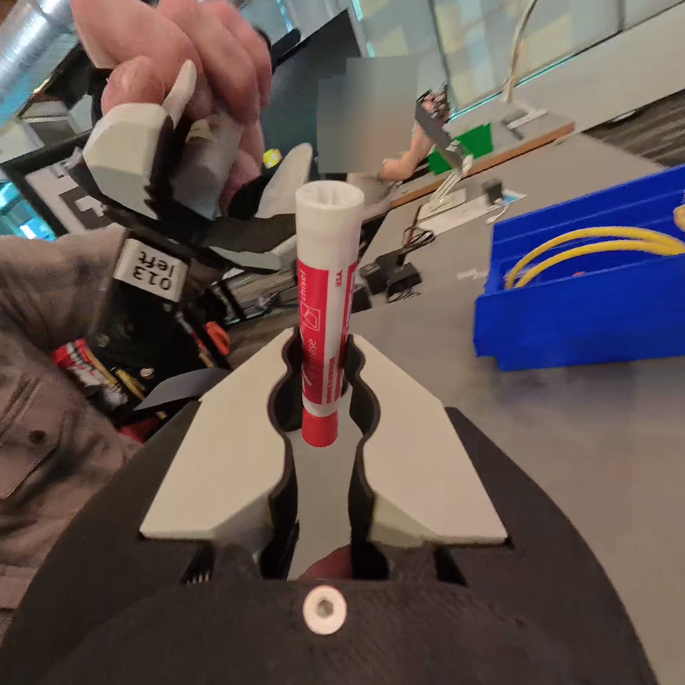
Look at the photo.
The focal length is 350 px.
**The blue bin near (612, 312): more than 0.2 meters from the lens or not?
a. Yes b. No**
a. Yes

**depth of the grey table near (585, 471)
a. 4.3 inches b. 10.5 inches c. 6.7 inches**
b. 10.5 inches

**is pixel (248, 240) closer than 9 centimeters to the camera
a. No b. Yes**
a. No

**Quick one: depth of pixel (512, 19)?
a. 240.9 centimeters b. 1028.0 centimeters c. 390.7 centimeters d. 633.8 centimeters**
c. 390.7 centimeters

